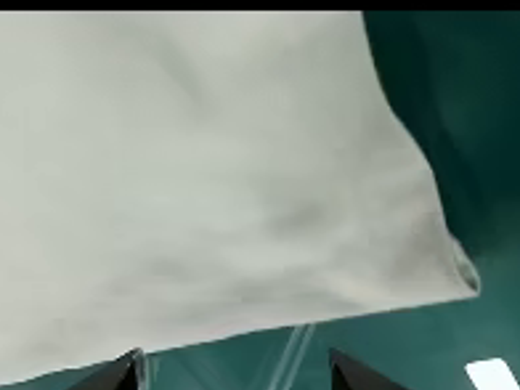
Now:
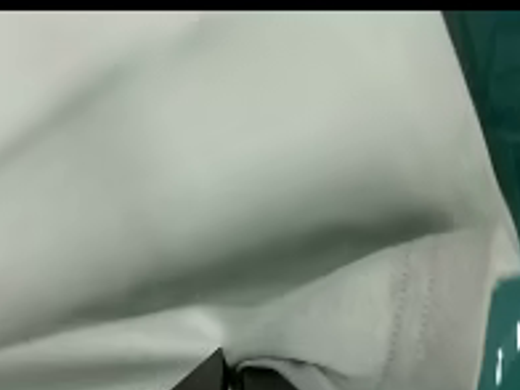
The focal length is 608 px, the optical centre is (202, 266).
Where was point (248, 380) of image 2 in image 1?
on the gripper
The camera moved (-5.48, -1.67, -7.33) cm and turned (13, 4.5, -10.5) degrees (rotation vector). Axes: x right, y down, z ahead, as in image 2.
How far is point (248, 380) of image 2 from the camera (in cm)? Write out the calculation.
Match in image 1: it moves with the camera, so can't triangulate
Depth by eye ≈ 16.8 cm
